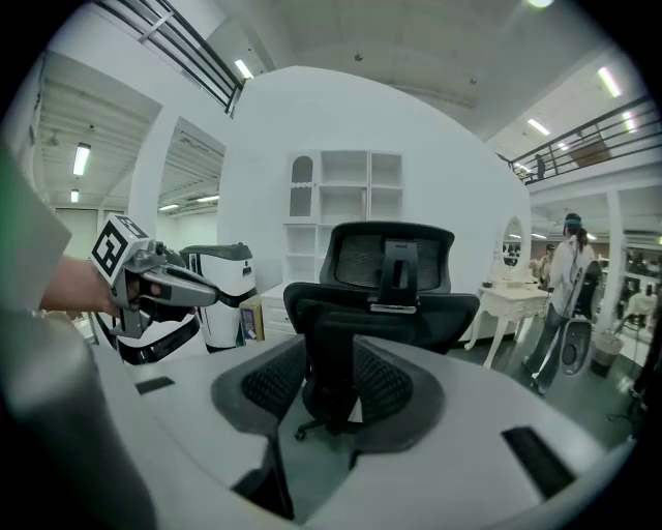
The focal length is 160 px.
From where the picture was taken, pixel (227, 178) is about 157 cm away.
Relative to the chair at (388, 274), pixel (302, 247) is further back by 109 cm.
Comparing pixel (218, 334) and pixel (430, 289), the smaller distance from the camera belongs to pixel (430, 289).
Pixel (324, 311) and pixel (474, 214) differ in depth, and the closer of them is pixel (324, 311).
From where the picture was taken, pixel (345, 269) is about 37 cm away.
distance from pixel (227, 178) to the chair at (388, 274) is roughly 215 cm
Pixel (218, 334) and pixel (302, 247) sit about 101 cm from each other.
